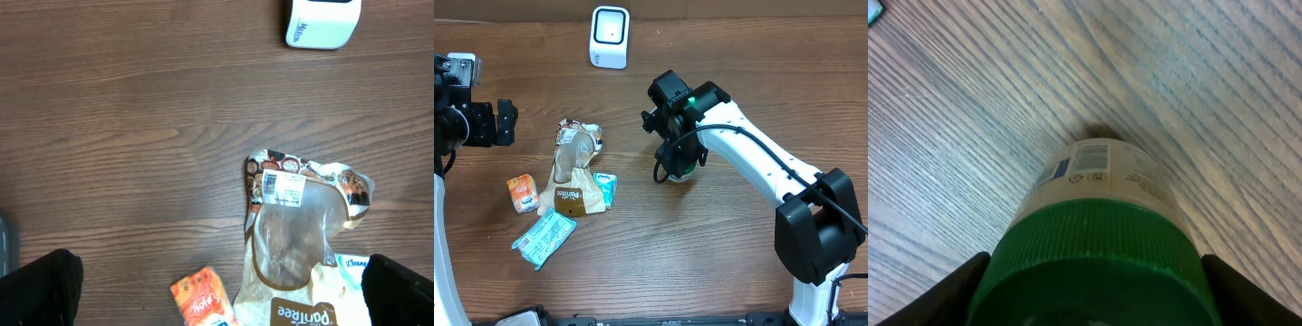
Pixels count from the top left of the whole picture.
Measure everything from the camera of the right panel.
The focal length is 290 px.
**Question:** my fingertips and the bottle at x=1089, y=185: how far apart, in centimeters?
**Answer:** That's about 3 cm.

